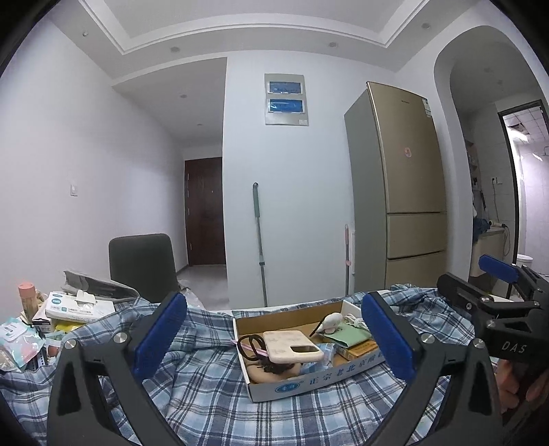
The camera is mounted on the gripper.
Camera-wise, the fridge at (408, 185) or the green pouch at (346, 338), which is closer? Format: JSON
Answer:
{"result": "green pouch"}
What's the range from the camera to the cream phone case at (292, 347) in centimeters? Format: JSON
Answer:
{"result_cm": 27.1}
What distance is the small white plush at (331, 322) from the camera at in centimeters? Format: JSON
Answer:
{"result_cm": 32.1}
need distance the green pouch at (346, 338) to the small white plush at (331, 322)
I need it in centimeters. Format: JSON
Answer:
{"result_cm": 3.9}
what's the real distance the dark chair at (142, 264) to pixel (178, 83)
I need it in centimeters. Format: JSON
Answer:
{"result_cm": 195.5}
